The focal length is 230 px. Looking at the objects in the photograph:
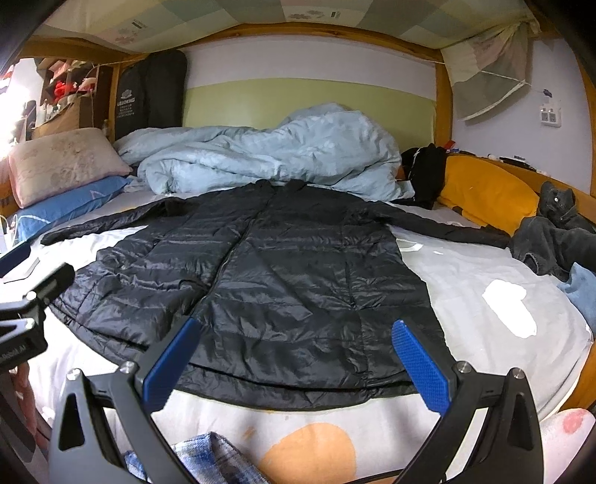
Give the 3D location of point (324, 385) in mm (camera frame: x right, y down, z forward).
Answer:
(21, 103, 154)

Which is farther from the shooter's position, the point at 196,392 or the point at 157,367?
the point at 196,392

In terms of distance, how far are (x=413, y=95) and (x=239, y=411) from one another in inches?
56.85

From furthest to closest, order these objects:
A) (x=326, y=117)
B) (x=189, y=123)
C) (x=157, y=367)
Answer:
(x=189, y=123)
(x=326, y=117)
(x=157, y=367)

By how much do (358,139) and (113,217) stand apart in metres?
0.81

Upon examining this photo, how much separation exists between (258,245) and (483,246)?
509 millimetres

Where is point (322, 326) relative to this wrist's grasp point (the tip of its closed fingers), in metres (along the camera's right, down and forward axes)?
(0.022, 0.034, 0.075)

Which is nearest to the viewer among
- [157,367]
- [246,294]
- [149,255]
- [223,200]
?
[157,367]

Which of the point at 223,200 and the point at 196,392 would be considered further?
the point at 223,200

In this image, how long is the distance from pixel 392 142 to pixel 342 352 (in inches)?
32.94

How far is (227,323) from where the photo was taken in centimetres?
20.9

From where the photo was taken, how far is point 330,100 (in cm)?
98.0

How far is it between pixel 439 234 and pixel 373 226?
159 millimetres

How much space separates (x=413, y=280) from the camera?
27.2 cm

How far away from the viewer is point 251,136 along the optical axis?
0.84 m

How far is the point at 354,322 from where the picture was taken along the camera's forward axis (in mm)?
208

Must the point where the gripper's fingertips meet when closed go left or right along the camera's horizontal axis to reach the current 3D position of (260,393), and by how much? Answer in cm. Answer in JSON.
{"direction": "left", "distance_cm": 3.0}

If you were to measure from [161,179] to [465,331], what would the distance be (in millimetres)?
975

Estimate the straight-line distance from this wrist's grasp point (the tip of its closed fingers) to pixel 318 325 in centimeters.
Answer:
8.5

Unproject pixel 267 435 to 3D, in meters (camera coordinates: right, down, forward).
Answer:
(-0.022, 0.138, 0.130)

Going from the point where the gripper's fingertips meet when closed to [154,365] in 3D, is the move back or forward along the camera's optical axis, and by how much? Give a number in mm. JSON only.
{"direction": "back", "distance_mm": 67}

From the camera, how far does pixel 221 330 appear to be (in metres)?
0.20

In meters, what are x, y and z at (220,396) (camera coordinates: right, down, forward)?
(-0.061, 0.117, 0.150)

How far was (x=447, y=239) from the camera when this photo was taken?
0.43 metres

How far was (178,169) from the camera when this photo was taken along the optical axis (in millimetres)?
745

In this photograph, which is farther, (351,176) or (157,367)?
(351,176)

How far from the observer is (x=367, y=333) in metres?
0.20
